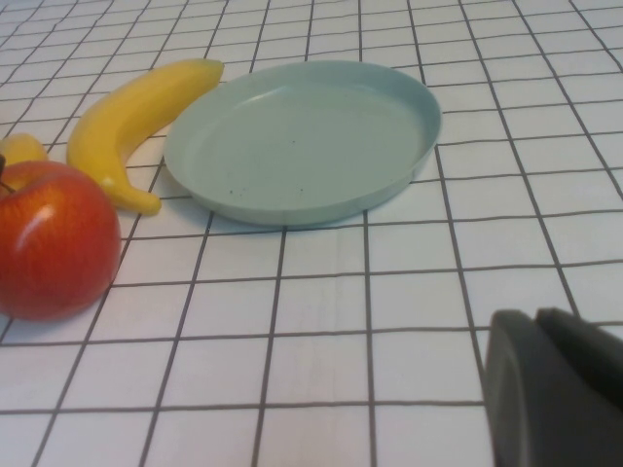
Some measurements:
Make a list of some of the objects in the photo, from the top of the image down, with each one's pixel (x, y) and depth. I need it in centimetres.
1. green plate: [315, 142], 40.8 cm
2. yellow banana: [100, 144], 38.5 cm
3. yellow fruit: [16, 148], 39.2 cm
4. red apple: [60, 243], 28.3 cm

